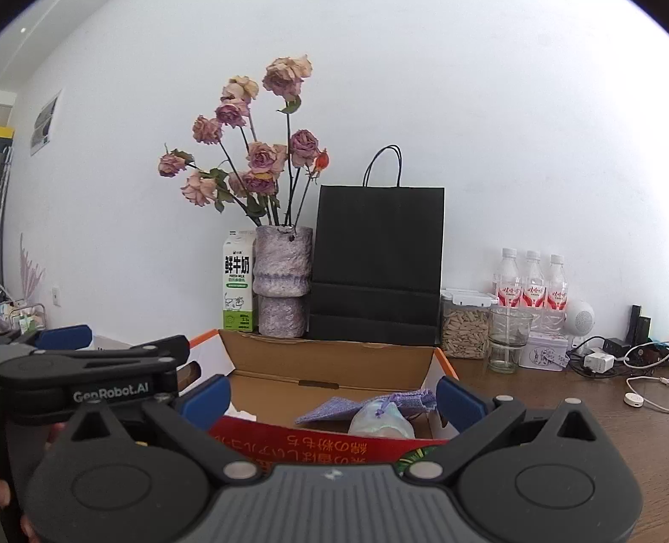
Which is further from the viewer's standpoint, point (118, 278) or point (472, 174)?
point (118, 278)

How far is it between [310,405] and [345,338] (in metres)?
0.25

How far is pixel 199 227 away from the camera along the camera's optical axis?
2.767ft

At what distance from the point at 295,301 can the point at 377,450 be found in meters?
0.49

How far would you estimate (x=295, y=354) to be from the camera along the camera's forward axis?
0.45 metres

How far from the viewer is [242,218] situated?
80.5 centimetres

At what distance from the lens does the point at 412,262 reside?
588 mm

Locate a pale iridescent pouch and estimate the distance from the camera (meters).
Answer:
(380, 420), 0.254 meters

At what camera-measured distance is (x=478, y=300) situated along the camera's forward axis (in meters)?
0.56

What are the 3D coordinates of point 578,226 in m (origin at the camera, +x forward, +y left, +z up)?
(0.588, -0.583, 0.126)

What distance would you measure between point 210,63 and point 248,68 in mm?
167

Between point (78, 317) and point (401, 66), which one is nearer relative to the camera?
point (401, 66)

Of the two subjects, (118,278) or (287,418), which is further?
(118,278)

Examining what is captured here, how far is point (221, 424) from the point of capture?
221 millimetres

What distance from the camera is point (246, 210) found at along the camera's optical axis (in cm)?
65.7

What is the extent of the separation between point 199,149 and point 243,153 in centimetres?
16.3

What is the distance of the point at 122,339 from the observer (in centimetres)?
97.1

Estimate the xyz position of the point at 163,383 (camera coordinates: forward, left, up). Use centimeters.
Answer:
(11.2, 7.2, -4.5)
